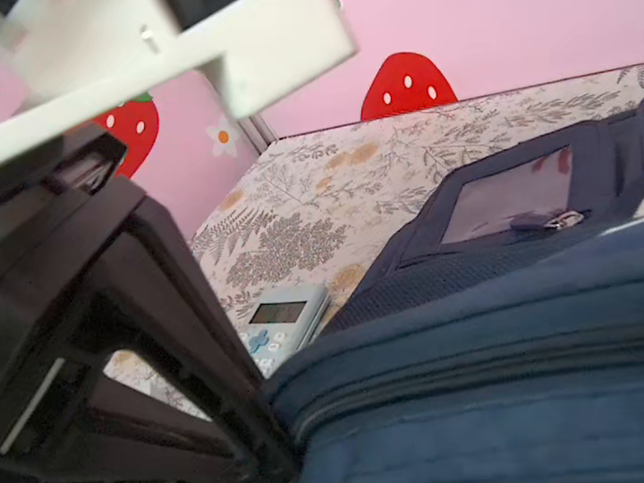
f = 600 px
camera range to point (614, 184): 29.6 centimetres.
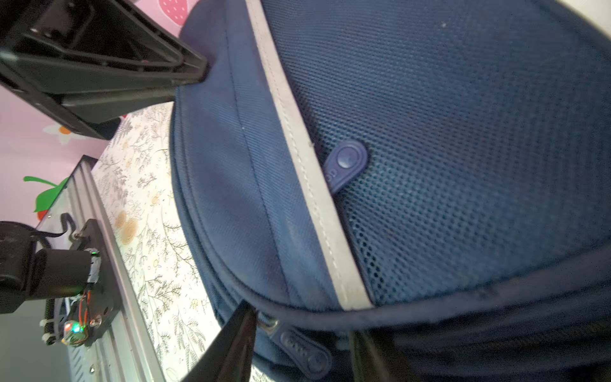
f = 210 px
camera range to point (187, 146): 10.9 centimetres.
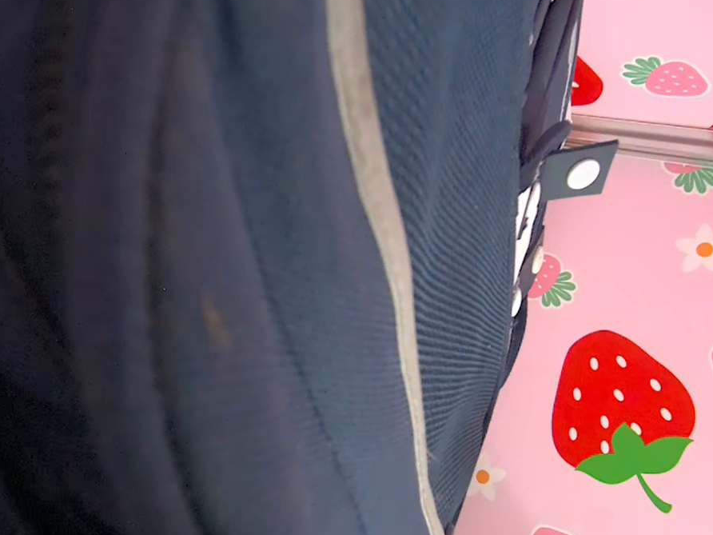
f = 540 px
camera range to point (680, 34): 62.7 centimetres.
